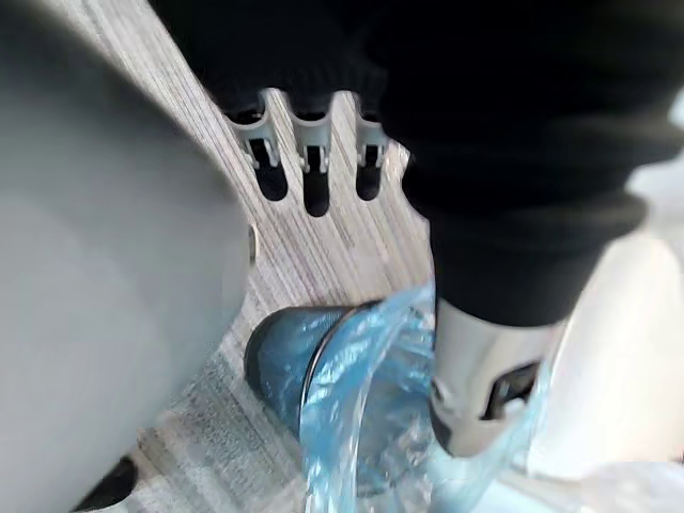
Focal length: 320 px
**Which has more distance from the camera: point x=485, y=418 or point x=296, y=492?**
point x=296, y=492

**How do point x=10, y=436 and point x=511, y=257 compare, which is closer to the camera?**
point x=511, y=257

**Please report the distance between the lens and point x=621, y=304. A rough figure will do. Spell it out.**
fifty-three centimetres

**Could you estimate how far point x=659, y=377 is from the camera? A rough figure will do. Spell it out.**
fifty-one centimetres

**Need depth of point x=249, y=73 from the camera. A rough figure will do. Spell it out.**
seven centimetres

